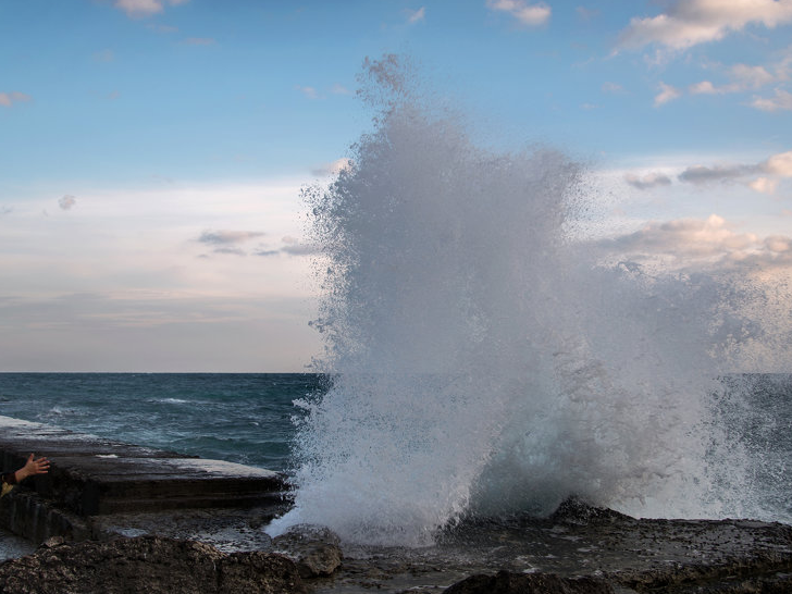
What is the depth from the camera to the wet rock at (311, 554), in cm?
446.7
